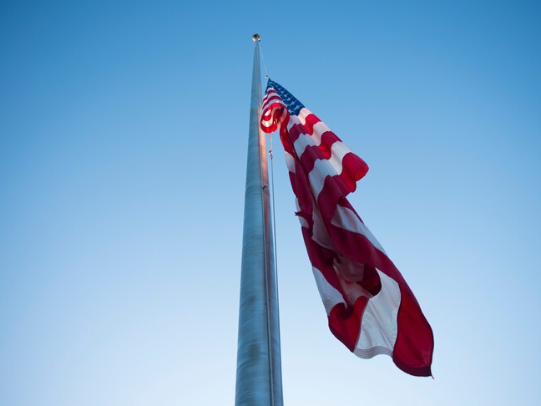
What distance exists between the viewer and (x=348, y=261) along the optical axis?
20.7ft

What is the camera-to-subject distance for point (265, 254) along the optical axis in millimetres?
5795

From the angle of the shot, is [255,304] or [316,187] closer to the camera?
[255,304]

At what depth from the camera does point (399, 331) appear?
581 centimetres

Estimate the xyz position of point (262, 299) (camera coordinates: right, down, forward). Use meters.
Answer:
(-0.09, 1.08, 5.09)

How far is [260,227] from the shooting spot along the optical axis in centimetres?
616

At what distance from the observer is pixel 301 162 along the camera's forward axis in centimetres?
768

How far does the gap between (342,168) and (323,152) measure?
0.66 m

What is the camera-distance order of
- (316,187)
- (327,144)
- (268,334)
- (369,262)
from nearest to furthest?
1. (268,334)
2. (369,262)
3. (316,187)
4. (327,144)

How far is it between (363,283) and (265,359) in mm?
2167

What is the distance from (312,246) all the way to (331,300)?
989mm

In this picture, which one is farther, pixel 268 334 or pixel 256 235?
pixel 256 235

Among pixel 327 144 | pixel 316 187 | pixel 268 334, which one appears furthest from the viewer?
pixel 327 144

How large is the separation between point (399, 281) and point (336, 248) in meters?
0.98

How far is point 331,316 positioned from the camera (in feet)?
18.9

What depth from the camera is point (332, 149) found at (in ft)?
28.5

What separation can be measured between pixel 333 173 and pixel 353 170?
1.08m

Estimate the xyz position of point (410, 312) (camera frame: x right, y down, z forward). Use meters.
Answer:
(1.80, 1.40, 5.80)

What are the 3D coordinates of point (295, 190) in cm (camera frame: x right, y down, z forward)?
(41, -21, 755)

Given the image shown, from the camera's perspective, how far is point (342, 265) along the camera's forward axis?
20.8 feet

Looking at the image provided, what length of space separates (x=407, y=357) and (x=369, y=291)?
0.94 metres

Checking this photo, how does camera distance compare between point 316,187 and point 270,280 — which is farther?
point 316,187

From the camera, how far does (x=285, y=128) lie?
9.00 metres
